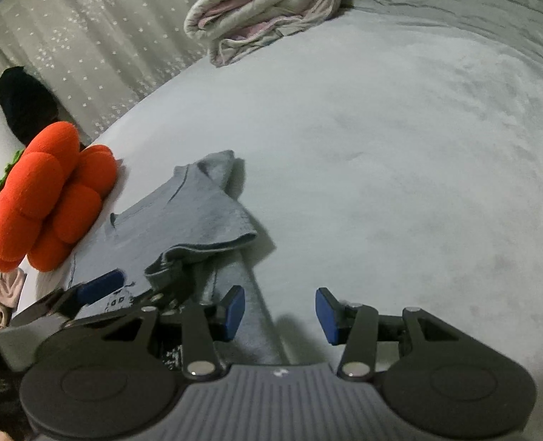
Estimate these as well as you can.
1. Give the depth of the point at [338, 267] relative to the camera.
I'd estimate 18.1 centimetres.
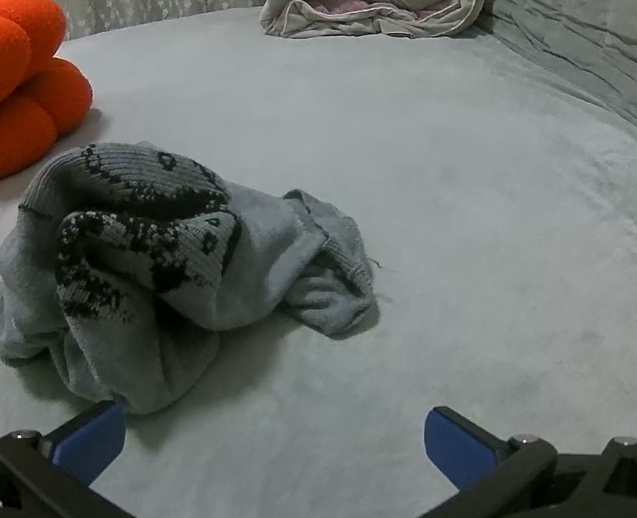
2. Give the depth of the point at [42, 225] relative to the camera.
I'd estimate 20.3 centimetres.
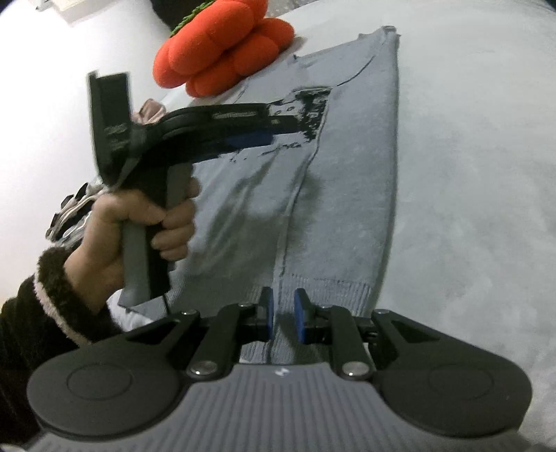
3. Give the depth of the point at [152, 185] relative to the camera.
I'd estimate 18.0 centimetres.
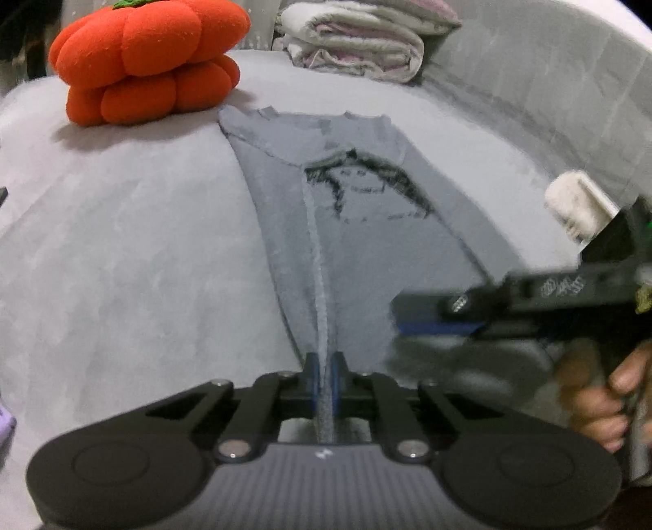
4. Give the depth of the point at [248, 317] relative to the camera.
I'd estimate 20.5 centimetres.
